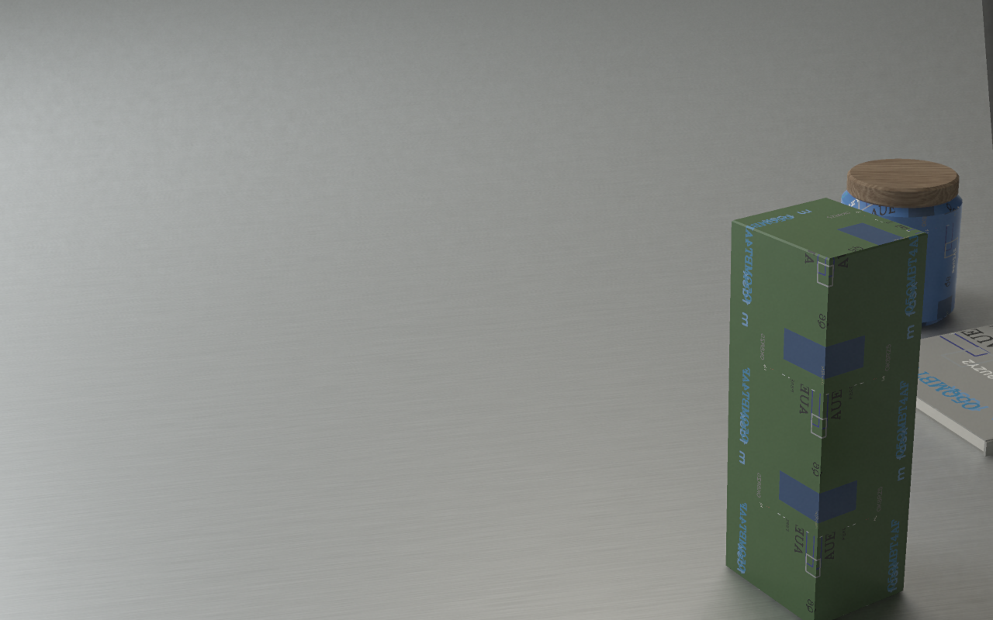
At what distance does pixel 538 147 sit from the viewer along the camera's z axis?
1.603 metres

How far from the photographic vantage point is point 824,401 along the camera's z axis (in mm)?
699

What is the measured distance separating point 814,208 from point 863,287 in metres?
0.066

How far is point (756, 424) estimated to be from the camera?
75.0 centimetres

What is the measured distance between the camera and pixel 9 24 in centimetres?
244.0

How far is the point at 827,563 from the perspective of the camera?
0.736m

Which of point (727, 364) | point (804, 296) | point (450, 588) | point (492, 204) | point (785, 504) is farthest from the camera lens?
point (492, 204)

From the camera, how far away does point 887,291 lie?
2.291ft

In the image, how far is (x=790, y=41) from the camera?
2.053 m

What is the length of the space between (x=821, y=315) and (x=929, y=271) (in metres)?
0.425

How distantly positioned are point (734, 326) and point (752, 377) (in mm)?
27

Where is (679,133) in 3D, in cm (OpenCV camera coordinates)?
(20.1, -19.5, 163.1)

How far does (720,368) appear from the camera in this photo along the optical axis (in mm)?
1046

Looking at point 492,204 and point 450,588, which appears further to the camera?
point 492,204

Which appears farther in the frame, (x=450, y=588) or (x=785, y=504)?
(x=450, y=588)

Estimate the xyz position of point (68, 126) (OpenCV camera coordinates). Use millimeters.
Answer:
(-515, -221, 1779)

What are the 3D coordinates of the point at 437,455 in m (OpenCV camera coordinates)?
(-0.038, 0.093, 0.941)

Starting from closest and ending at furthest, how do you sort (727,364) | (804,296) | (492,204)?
1. (804,296)
2. (727,364)
3. (492,204)

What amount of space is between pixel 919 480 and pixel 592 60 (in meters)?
1.203

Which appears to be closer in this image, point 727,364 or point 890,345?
point 890,345

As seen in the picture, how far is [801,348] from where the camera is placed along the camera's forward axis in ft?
2.311

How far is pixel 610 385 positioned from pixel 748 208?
0.409 meters

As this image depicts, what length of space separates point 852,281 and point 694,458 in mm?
263
